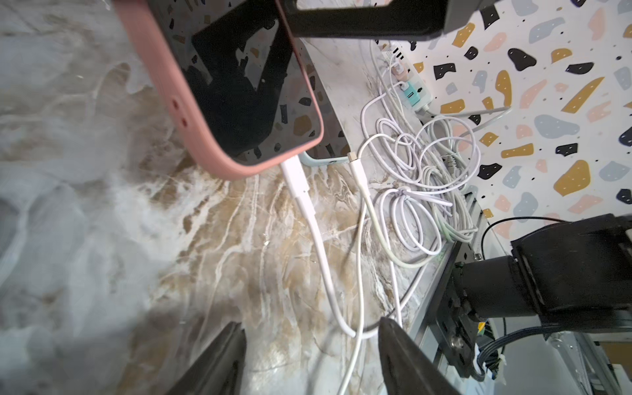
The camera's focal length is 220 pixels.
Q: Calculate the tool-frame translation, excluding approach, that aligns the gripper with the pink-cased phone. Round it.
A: 0.04 meters left, 0.10 meters up
